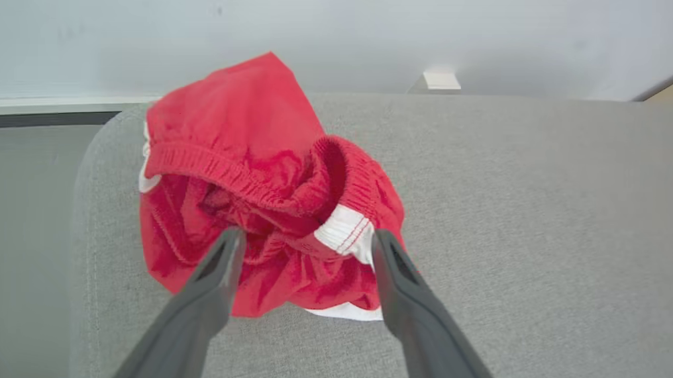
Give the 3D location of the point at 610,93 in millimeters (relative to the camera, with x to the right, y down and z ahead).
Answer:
(585, -205, 739)

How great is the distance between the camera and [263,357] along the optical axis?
199 millimetres

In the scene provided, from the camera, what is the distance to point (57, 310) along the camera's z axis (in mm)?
441

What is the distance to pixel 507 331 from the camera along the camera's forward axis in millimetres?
230

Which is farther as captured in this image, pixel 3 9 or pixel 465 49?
pixel 465 49

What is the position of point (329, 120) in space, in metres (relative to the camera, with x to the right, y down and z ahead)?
(-0.007, -0.059, 0.286)

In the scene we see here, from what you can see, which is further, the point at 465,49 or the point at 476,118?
the point at 465,49

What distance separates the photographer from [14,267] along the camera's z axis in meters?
0.445

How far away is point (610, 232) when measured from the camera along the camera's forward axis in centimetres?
29.5

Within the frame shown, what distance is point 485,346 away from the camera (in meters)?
0.222

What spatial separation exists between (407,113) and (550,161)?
0.454 ft

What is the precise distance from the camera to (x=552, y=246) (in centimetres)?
27.0

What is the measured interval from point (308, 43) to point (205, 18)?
151mm

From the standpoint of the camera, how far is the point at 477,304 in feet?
0.764

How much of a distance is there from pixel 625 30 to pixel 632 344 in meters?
0.543

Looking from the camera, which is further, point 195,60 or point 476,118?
point 195,60

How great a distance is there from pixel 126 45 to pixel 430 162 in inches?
17.80
